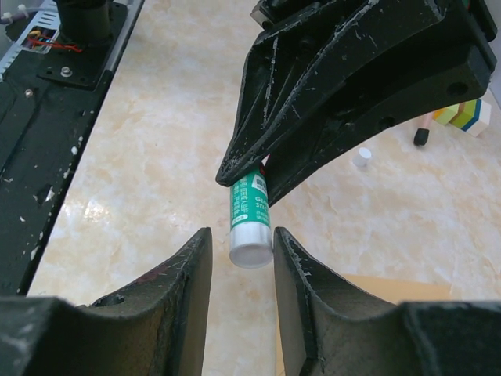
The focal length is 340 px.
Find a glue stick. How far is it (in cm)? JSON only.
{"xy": [250, 240], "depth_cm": 14.3}
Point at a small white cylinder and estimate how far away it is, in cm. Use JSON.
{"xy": [363, 154], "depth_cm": 47.3}
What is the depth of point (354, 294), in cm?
8.1
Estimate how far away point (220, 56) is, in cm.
54.5
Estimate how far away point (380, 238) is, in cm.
42.6
